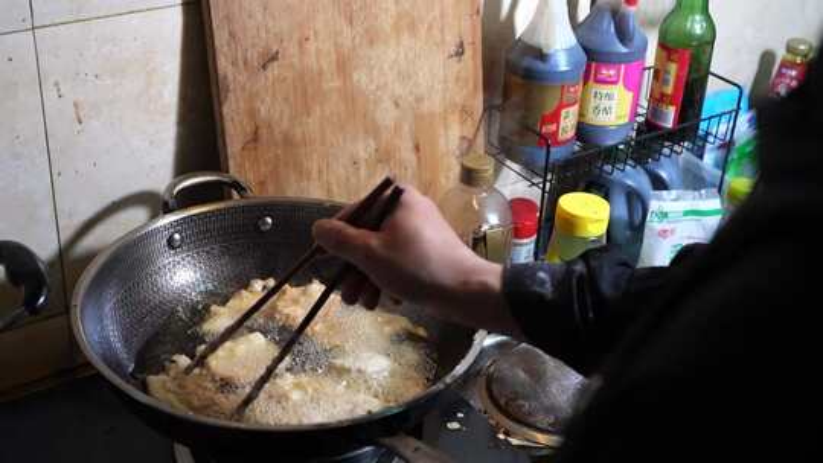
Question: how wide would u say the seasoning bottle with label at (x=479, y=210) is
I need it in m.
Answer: Probably around 0.07 m.

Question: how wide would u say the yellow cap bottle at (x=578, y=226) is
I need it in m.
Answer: Probably around 0.06 m.

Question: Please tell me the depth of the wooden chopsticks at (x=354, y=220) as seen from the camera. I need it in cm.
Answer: 128 cm from the camera.

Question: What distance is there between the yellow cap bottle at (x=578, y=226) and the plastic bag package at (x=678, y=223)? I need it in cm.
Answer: Roughly 15 cm.

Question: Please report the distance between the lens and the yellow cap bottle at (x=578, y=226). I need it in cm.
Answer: It's about 159 cm away.

